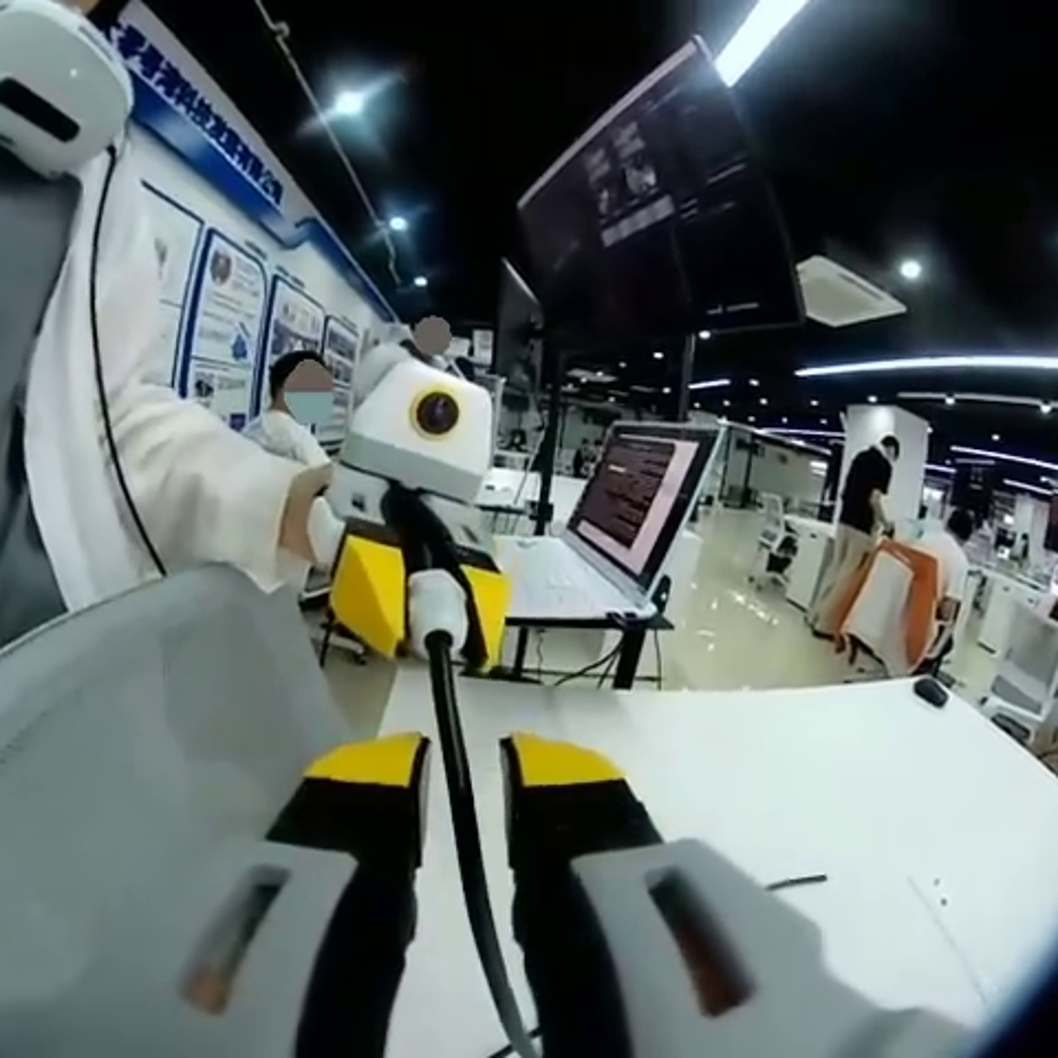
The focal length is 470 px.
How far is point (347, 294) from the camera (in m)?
3.424
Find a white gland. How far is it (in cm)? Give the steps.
Position in the image: (437, 616)
Edges: (409, 616), (466, 612)
Size in the image = √((466 - 409)² + (616 - 612)²) = 57 px
Physical size ≈ 1.8 cm
Depth = focal length × physical size / size in the image = 470 × 1.8 / 57 = 14.8 cm
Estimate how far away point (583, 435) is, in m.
4.343
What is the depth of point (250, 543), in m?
0.301
